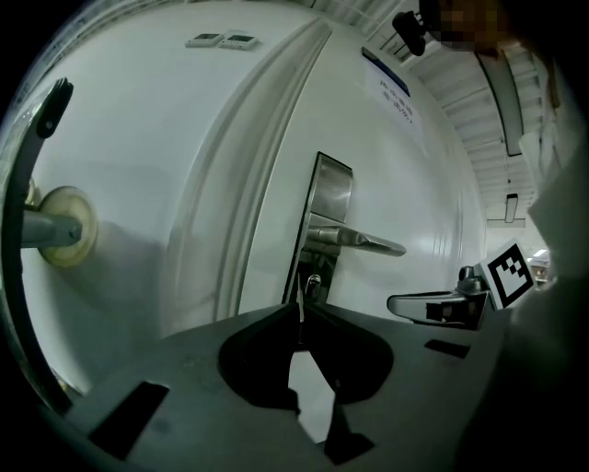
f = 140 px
As for the door lock at (314, 281) and the lever handle at (360, 242), the farther away is the door lock.
Of the point at (195, 262) and the point at (322, 300), the camera is closer to the point at (195, 262).
Along the camera's viewing axis, the point at (265, 242) is 18 centimetres out.
A string stretched from the door lock at (314, 281) to the point at (195, 262) would measure 16 centimetres.
The distance from the camera to the point at (197, 301) is 16 centimetres.
